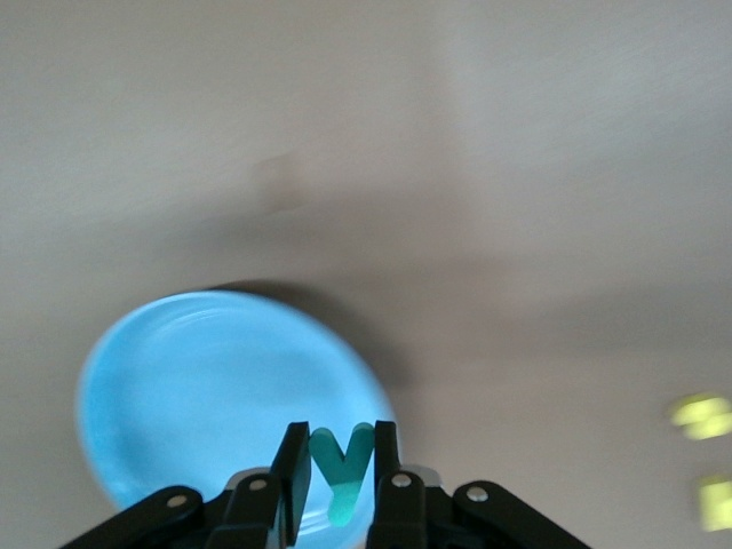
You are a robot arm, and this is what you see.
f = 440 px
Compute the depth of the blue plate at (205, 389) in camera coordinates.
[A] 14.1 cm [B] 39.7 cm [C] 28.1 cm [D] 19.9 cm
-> [C] 28.1 cm
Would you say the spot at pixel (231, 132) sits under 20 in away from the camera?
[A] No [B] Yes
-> [B] Yes
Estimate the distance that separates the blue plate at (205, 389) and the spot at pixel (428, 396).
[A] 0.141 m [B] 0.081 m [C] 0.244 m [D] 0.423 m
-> [A] 0.141 m
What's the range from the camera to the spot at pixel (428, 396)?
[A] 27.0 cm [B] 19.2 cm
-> [A] 27.0 cm
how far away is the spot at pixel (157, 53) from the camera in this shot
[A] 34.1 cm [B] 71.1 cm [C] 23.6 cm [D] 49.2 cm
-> [C] 23.6 cm
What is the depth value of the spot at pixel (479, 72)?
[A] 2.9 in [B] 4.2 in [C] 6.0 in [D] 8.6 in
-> [D] 8.6 in
